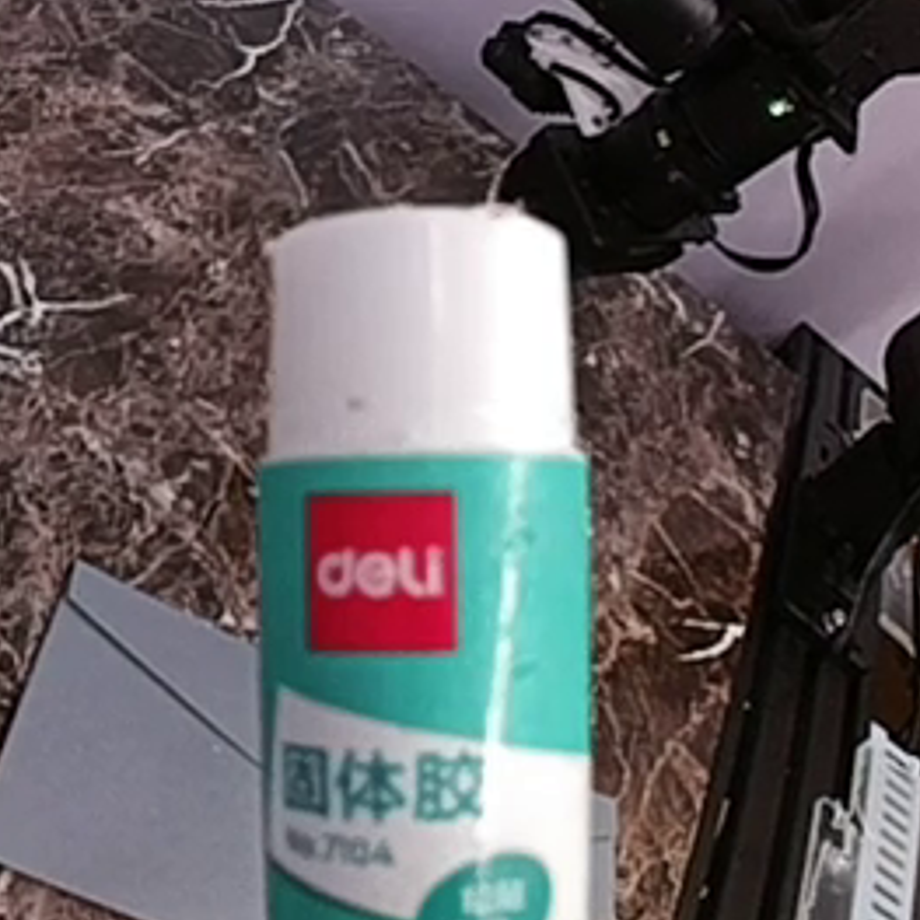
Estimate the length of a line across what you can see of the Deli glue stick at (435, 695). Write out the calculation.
Actual size ≈ 2.2 cm
Endpoints: (258, 700), (591, 691)
Size in pixels = √((591 - 258)² + (700 - 691)²) = 333 px
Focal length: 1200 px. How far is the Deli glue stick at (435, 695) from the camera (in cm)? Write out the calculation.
Distance = focal length · actual size / size in pixels = 1200 · 2.2 / 333 = 7.9 cm
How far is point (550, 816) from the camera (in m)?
0.074
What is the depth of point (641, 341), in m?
0.678
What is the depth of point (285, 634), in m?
0.077
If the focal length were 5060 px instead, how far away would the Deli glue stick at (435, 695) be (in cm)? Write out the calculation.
Distance = focal length · actual size / size in pixels = 5060 · 2.2 / 333 = 33.4 cm
